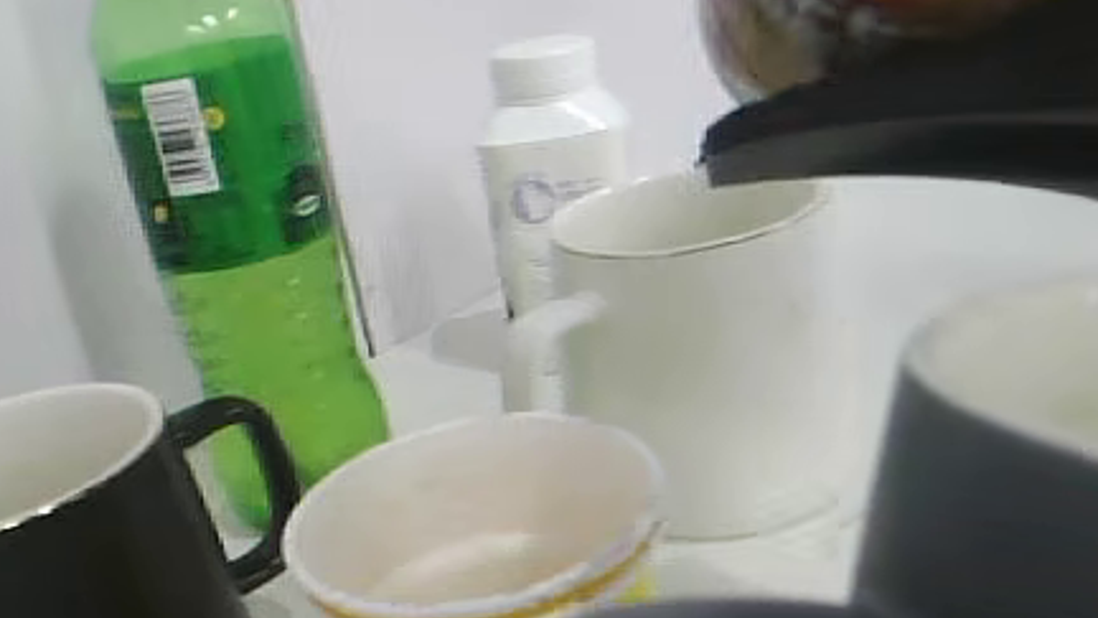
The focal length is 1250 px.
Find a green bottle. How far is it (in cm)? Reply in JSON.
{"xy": [217, 186], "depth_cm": 37.3}
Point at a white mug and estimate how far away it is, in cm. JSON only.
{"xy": [700, 339], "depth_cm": 34.1}
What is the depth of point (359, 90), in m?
0.541
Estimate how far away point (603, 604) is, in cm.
20.8
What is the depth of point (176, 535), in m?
0.285
